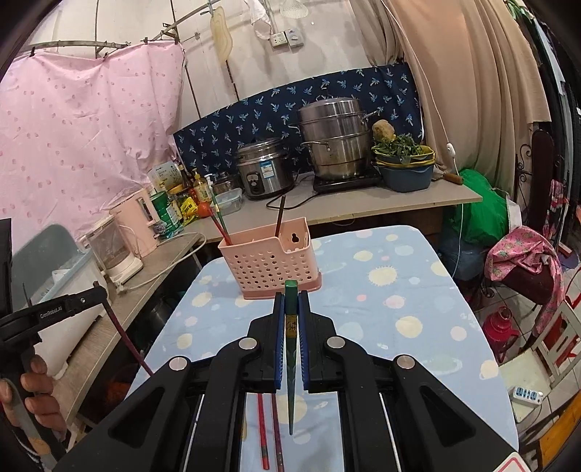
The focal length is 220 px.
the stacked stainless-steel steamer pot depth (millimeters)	761
